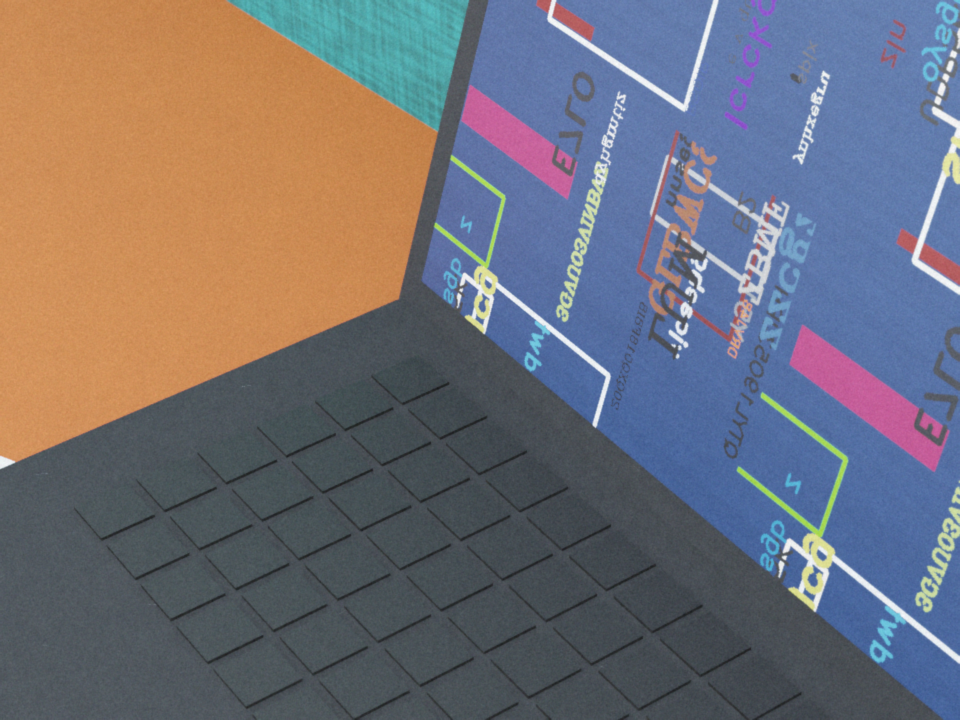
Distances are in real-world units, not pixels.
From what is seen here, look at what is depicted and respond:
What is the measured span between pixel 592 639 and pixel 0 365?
8.65 inches

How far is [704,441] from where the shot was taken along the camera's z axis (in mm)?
605

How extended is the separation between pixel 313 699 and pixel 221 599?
45 millimetres

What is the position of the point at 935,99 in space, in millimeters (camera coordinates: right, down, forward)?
(103, -59, 532)

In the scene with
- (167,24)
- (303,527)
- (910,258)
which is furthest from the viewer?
(167,24)

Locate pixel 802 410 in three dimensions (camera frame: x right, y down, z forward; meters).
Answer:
(0.079, 0.012, 0.576)

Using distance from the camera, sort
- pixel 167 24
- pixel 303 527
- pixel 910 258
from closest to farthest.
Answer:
pixel 910 258, pixel 303 527, pixel 167 24

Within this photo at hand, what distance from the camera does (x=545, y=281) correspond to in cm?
65.0

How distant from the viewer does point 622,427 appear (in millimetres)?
630

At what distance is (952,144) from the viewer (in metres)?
0.53

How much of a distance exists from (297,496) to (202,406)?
5.1 centimetres

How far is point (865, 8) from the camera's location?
1.790 ft

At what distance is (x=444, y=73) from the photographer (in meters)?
0.78

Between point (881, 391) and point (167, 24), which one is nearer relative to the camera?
point (881, 391)

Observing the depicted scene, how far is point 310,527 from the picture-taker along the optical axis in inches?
24.49

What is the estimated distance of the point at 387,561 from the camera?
61.2cm

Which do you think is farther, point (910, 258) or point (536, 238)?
point (536, 238)

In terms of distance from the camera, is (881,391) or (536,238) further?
(536,238)

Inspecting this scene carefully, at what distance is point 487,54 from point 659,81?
0.236ft

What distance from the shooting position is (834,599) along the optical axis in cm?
57.4

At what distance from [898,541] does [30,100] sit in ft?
1.30

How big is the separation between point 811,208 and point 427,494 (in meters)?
0.14

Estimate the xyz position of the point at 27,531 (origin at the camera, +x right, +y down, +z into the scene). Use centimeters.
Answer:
(-12.0, 4.6, 62.6)
